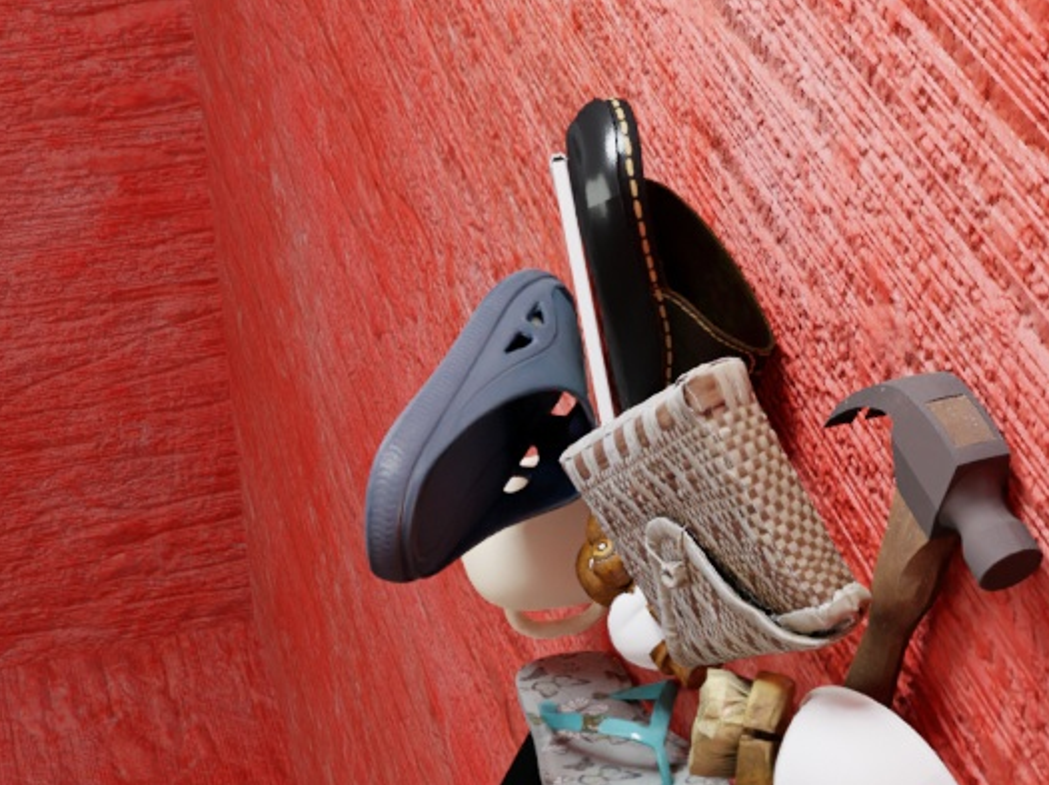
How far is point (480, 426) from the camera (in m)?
0.961
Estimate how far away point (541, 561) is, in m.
1.110
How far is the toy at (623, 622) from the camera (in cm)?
103.0
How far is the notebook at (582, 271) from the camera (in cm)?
101.7
